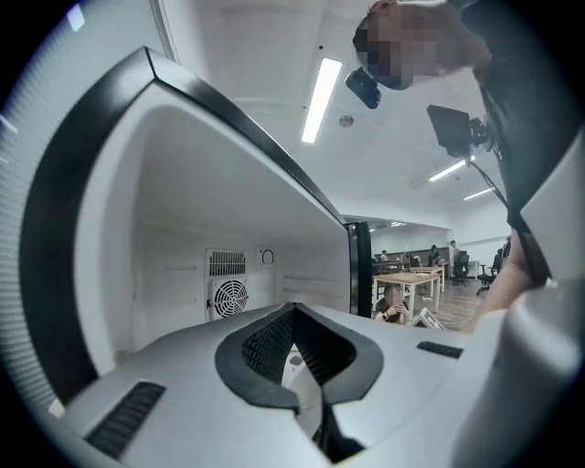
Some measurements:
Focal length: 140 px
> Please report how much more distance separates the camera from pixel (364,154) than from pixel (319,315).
2.45 m.
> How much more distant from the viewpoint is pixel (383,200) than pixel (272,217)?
2.86 m.
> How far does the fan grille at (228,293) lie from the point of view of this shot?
0.26 m.
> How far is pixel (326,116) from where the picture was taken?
1.86 m.
